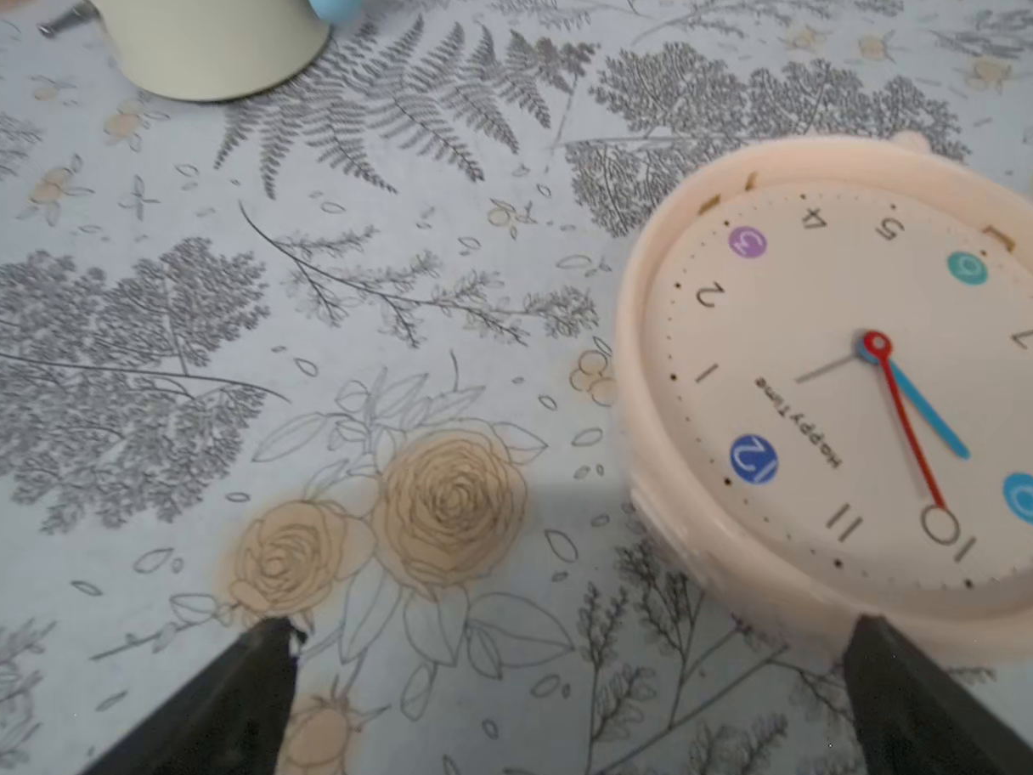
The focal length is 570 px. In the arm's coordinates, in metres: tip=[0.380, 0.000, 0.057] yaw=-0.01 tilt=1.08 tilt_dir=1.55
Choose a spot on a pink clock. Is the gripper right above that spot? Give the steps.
Pink clock: at (903, 389)
Going straight down, the gripper lands at: (570, 679)
Error right in the picture ≈ 0.076 m
Error up in the picture ≈ 0.052 m
Picture right, in the arm's axes = (cos(yaw), sin(yaw)) = (cos(-0.01), sin(-0.01)) = (1.000, -0.010)
Picture up, in the arm's axes = (-sin(yaw), cos(yaw)) = (0.010, 1.000)
Move = error right · picture right + error up · picture up = 0.076 · (1.000, -0.010) + 0.052 · (0.010, 1.000) = (0.077, 0.051) m
New position = tip + move = (0.380, 0.000) + (0.077, 0.051) = (0.457, 0.051) m
Length of the move = √(0.077² + 0.051²) = 0.092 m
Lined up (within 0.02 m)? 0.092 ≥ 0.02, so no
